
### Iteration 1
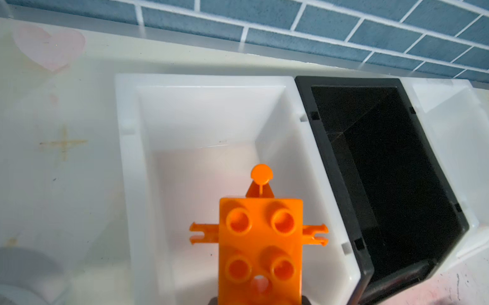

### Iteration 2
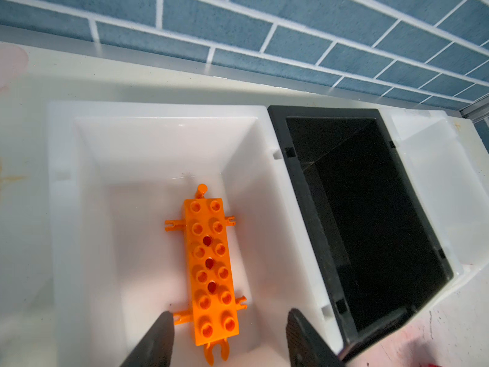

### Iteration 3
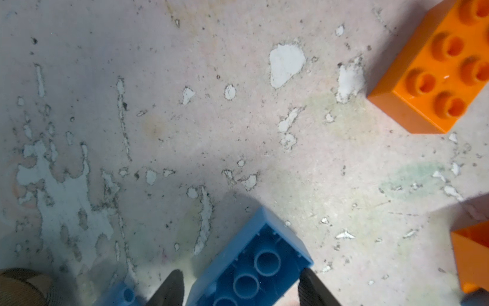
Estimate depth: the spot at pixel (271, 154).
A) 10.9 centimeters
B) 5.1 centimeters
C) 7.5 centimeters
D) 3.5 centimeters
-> A
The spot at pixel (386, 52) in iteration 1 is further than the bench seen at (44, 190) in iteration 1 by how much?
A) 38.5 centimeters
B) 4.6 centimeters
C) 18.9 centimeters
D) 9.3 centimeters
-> C
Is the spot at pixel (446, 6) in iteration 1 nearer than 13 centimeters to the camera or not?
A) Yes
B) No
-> B
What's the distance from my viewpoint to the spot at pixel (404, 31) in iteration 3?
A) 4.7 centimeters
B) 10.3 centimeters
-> B
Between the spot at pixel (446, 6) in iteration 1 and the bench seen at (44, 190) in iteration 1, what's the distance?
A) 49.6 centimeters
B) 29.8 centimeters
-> A
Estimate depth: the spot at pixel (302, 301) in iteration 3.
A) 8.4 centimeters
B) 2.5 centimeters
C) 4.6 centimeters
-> A
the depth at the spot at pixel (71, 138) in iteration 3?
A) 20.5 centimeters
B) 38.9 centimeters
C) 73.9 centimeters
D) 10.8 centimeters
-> D
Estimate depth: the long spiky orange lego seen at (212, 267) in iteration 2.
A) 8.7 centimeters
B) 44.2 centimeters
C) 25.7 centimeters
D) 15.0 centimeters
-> D
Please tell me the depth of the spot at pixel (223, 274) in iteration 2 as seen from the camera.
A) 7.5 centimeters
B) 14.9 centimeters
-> B
